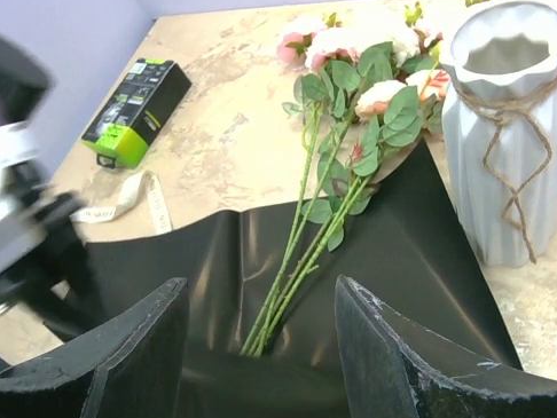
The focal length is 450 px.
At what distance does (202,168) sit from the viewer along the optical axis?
66.0 cm

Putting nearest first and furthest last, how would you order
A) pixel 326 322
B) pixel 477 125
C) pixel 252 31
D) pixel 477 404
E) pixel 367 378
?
pixel 477 404 < pixel 367 378 < pixel 477 125 < pixel 326 322 < pixel 252 31

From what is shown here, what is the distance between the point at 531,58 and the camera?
28.6 centimetres

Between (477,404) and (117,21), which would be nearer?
(477,404)

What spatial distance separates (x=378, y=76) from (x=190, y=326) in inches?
14.51

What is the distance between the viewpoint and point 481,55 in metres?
0.293

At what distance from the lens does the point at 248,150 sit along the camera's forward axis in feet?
2.105

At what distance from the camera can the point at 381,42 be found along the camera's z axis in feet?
1.802

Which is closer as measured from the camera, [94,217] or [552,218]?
[552,218]

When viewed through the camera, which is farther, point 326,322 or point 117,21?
point 117,21

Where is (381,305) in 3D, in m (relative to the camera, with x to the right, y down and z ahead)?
(0.026, 0.025, 0.116)

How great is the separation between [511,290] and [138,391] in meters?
0.404

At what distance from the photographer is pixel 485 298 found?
0.396 meters

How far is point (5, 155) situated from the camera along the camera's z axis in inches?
8.79

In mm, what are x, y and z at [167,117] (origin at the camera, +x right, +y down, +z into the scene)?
(-184, -151, 750)

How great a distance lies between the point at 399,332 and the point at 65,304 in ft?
0.838

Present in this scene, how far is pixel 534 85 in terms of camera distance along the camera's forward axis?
0.248 metres

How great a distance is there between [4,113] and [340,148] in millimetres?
391

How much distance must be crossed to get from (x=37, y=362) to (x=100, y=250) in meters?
0.624

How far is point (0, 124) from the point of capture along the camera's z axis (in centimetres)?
26.9

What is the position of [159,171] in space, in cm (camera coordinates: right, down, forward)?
(-18.4, -5.8, 69.7)

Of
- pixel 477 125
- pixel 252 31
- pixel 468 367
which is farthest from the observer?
pixel 252 31

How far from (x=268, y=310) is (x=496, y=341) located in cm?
22.1
